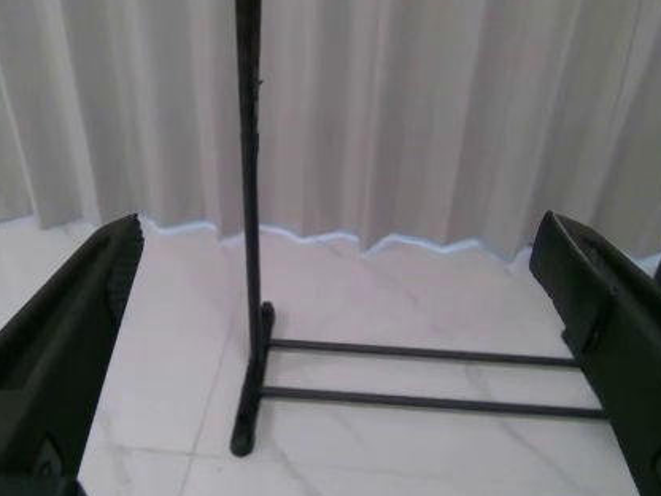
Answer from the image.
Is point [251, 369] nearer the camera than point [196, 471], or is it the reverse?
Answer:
Point [196, 471].
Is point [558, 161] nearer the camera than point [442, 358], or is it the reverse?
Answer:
Point [442, 358].
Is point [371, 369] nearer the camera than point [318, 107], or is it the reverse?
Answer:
Point [371, 369].
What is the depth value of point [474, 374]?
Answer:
1.102m.
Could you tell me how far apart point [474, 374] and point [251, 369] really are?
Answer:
0.465m.
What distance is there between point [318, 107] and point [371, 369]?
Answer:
0.690m.
